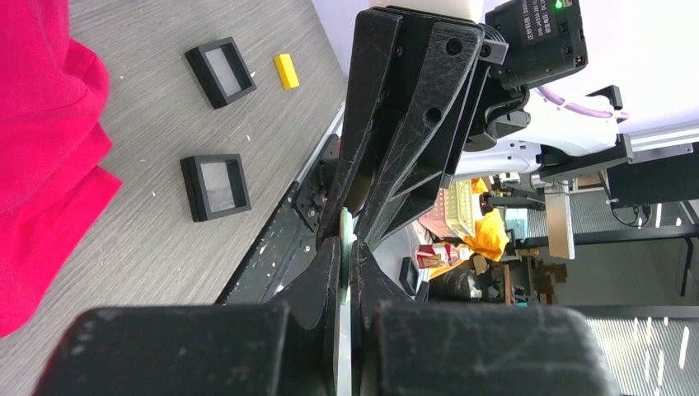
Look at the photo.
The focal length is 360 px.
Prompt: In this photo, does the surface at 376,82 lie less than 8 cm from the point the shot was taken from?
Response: No

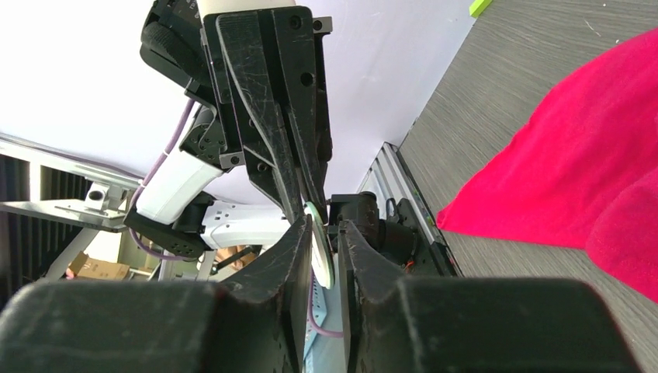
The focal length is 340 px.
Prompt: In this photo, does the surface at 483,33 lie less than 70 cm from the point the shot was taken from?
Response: Yes

